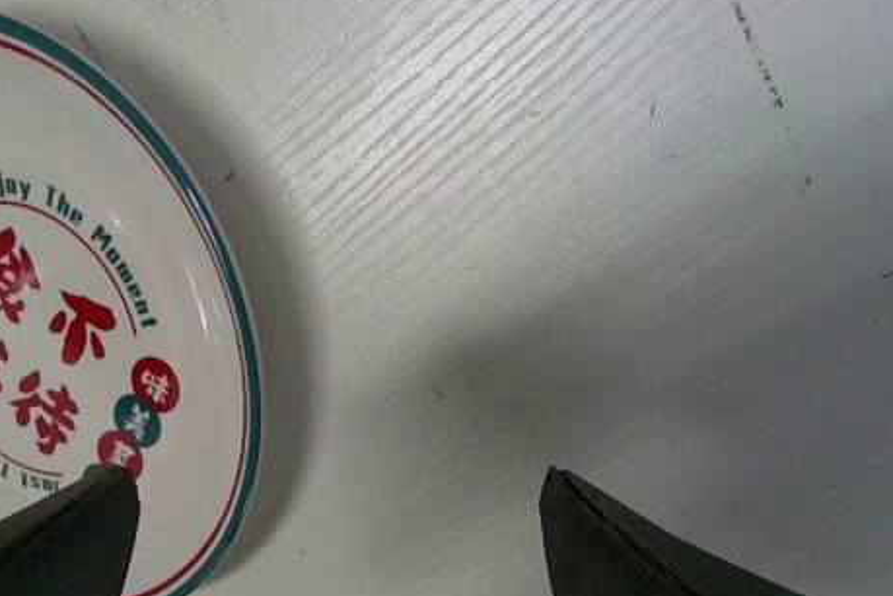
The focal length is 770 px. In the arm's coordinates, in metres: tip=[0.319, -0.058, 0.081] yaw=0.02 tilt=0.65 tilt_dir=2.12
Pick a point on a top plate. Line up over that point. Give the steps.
Top plate: pixel (4, 302)
Going straight down, the gripper lands at: (445, 380)
Error right in the image ~ -0.154 m
Error up in the image ~ 0.012 m
Image right, in the arm's axes = (cos(yaw), sin(yaw)) = (cos(0.02), sin(0.02)) = (1.000, 0.020)
Image up, in the arm's axes = (-sin(yaw), cos(yaw)) = (-0.020, 1.000)
Move = error right * image right + error up * image up = -0.154 * (1.000, 0.020) + 0.012 * (-0.020, 1.000) = (-0.154, 0.009) m
Goal = tip + move = (0.319, -0.058) + (-0.154, 0.009) = (0.165, -0.049) m
Distance to move = sqrt((-0.154)**2 + 0.009**2) = 0.154 m
Already lined up (within 0.02 m)? 0.154 >= 0.02, so no
